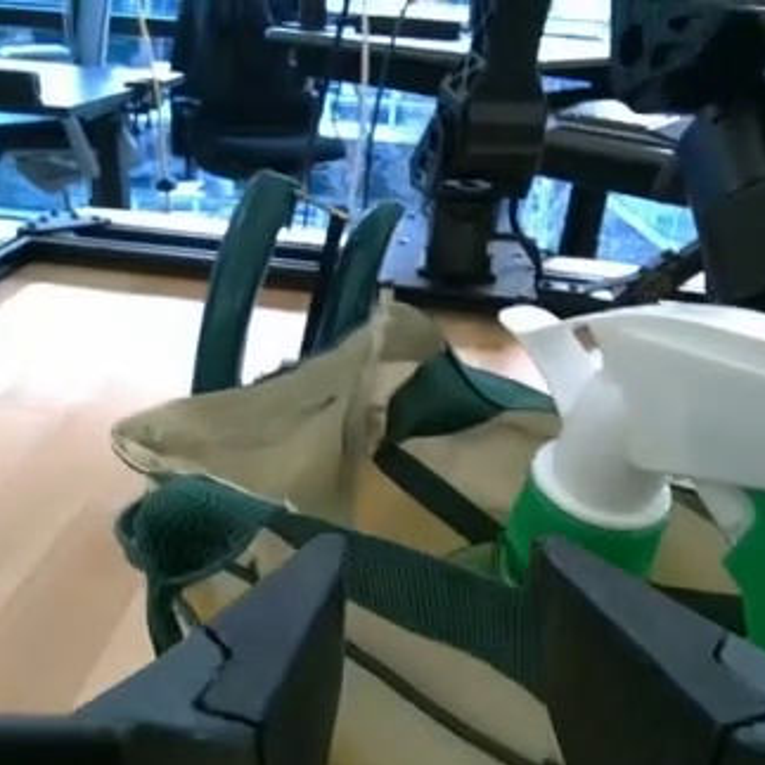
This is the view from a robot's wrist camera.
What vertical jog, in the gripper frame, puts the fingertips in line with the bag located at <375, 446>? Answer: Move 2.5 centimetres down.
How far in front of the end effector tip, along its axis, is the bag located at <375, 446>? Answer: Looks like 11.4 centimetres.
